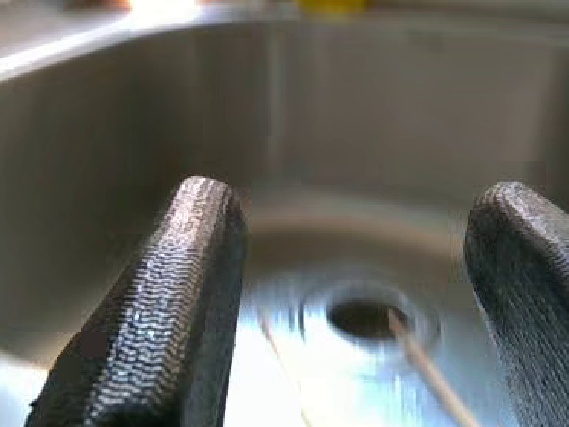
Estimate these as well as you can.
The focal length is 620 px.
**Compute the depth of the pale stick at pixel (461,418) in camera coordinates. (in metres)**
0.418 meters

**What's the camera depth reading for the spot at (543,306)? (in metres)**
0.075 meters

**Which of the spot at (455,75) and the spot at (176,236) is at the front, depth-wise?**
the spot at (176,236)

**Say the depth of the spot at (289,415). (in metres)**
0.431 meters

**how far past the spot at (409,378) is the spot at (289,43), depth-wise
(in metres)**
0.100 meters

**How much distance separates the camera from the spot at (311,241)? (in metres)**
0.586 meters

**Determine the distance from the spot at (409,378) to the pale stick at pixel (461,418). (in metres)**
0.046 meters

